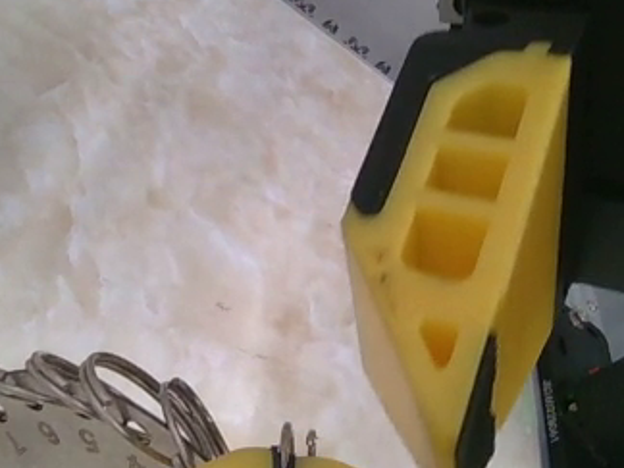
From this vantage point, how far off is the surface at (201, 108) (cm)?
It's 40.5 cm away.
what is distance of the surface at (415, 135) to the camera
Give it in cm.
Approximately 11.4 cm.
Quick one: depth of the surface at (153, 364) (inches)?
11.6 in or so.
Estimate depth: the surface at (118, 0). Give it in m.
About 0.412 m.
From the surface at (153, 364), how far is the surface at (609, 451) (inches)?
That's roughly 10.7 in.
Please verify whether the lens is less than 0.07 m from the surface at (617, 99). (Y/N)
N.
